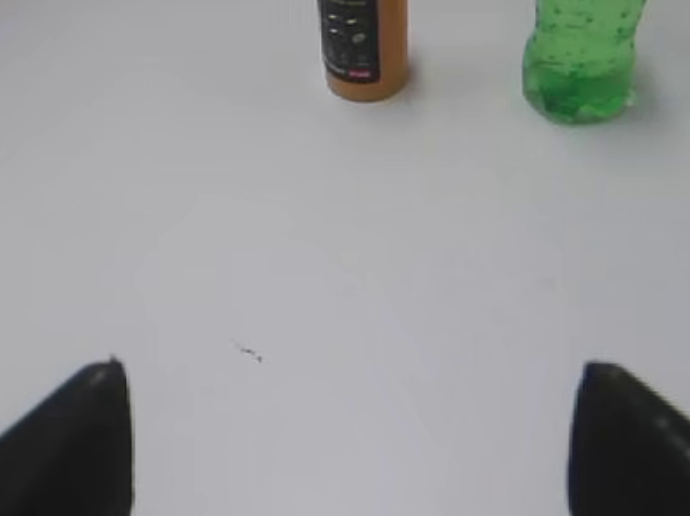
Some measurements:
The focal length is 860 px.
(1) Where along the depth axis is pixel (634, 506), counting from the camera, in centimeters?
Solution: 10.0
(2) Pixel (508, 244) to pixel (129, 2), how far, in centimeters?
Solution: 33.5
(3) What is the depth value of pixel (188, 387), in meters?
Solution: 0.395
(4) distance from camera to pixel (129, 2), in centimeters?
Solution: 60.1
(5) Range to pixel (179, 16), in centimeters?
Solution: 58.7
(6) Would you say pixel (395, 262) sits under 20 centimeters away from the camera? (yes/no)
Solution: no
